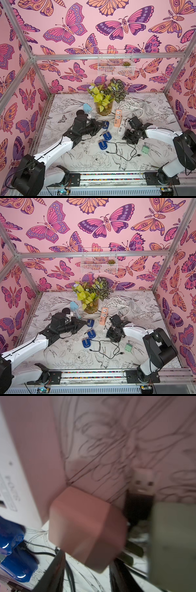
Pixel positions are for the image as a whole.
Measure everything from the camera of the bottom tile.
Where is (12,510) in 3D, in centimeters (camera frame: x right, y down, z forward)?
(-5.9, 1.1, 7.1)

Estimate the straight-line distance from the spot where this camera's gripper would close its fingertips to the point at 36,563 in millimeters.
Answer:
144

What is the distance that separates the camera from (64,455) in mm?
73

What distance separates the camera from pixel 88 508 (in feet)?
0.230

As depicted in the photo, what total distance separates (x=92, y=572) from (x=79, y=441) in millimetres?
140

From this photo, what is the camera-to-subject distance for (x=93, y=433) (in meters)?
0.061

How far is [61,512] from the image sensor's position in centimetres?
6.6

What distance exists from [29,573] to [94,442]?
0.689 ft

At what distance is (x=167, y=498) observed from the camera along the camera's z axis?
2.63 inches

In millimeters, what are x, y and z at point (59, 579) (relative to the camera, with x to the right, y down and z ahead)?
(-28, 57, 77)

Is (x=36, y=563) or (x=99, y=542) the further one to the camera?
(x=36, y=563)

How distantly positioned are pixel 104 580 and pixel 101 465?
0.439 feet

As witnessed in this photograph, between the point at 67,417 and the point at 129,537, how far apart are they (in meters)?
0.088

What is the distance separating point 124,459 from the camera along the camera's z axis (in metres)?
0.063

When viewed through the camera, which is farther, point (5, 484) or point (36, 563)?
point (36, 563)

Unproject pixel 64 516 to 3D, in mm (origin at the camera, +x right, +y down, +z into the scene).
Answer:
(-21, 13, 66)

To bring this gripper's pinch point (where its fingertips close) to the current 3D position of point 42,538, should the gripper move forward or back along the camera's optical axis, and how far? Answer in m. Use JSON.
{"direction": "forward", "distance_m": 0.046}

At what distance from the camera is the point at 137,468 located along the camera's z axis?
0.064 m

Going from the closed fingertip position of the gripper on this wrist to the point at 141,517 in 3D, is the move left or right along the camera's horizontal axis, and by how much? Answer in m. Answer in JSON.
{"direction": "right", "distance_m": 0.038}

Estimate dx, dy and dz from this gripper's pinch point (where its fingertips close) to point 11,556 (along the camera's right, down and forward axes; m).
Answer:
(-0.124, 0.041, 0.062)

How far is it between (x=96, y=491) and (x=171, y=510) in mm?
44

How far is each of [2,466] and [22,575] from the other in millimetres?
187

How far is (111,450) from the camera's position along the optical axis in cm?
6.3

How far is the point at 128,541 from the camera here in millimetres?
87
